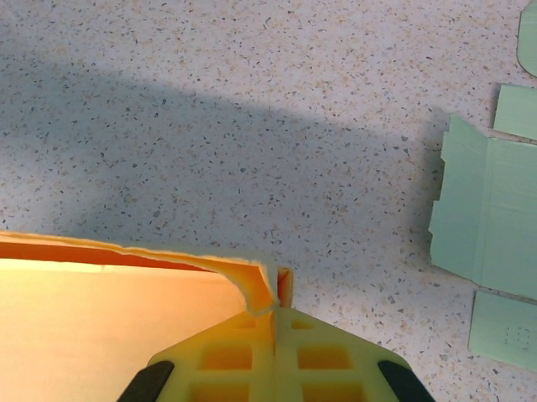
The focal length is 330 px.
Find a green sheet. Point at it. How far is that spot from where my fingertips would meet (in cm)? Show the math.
Where the fingertips would meet: pixel (274, 326), depth ≈ 9.3 cm
Green sheet: pixel (504, 322), depth ≈ 18.3 cm
Ahead = object depth - fingertip depth = 18.3 - 9.3 = 9.0 cm
Right of the fingertips ≈ 13.1 cm
Down from the fingertips ≈ 3.2 cm
Distance = √(ahead² + right² + down²) = √(9.0² + 13.1² + 3.2²) = 16.2 cm
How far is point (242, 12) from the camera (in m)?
0.256
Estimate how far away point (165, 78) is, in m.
0.242
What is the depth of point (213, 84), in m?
0.239
